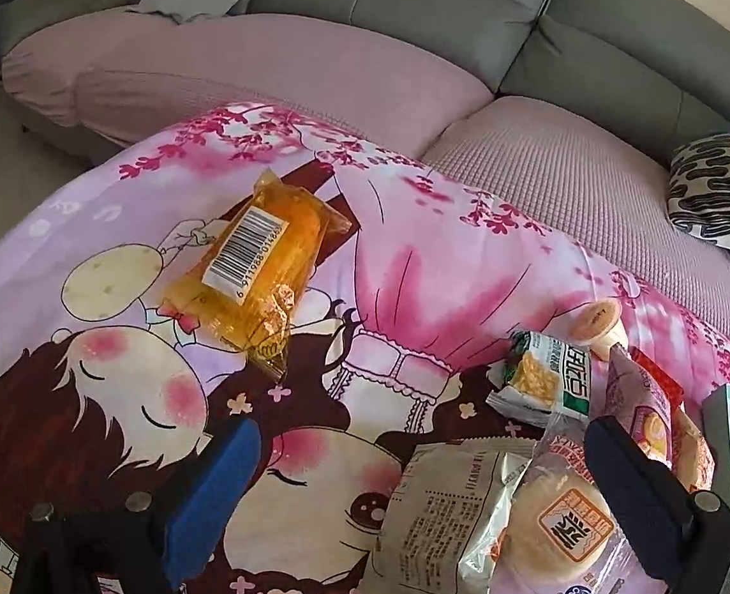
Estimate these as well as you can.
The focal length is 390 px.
the surface at (x=206, y=356) depth from viewpoint: 19.3 centimetres
pixel of the green-white packet: (x=549, y=386)
range the surface at (x=589, y=439) to the surface at (x=348, y=590): 12.4 centimetres
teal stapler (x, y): no teal stapler visible
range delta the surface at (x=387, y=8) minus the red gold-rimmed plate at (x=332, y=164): no red gold-rimmed plate in this image
grey packet in frame: yes
the orange barcode packet z-depth: 19.0 centimetres
